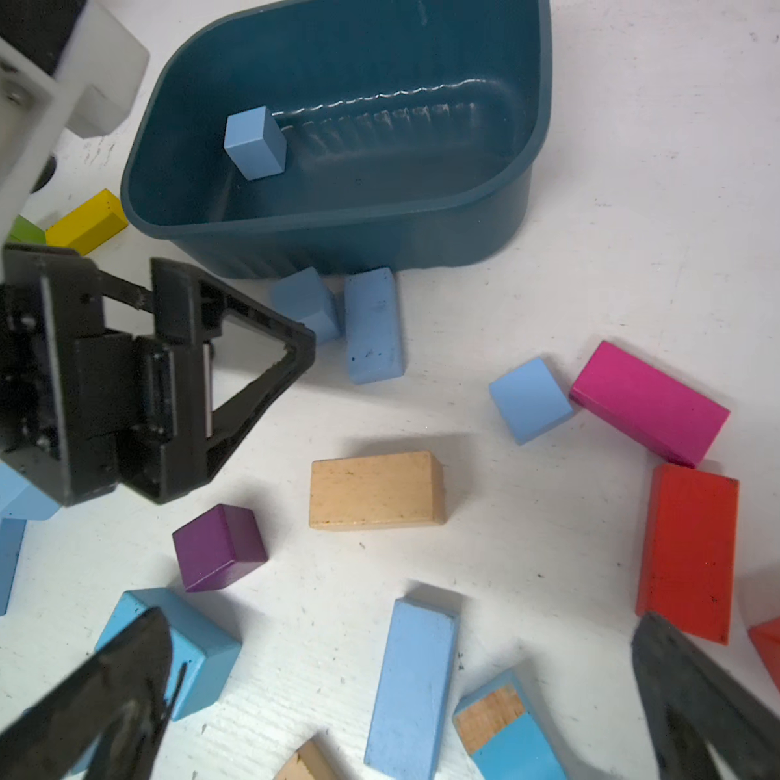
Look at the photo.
Operator: Does shifting the gripper leftward increase its distance from the purple cube at x=221, y=550?
Robot: no
Operator: Which way — left or right — should the gripper slide to avoid the yellow brick at x=82, y=231?
Robot: right
Operator: Looking at this image, if the gripper moves 8 centimetres forward, will the fingertips travel beyond the blue brick at x=533, y=404?
Robot: no
Operator: The location of the blue brick at x=533, y=404: how do I move the yellow brick at x=82, y=231 there, using the camera's left/right, up/down and forward/back?
Robot: right: 31.0 centimetres, down: 12.0 centimetres, back: 12.5 centimetres
Operator: Look at the yellow brick at x=82, y=231. Is the purple cube at x=221, y=550 closer to the camera than that, or farther?
Robot: closer
Operator: On the screen, to get to the blue brick at x=533, y=404, which vertical direction does the purple cube at x=221, y=550 need to take?
Robot: up
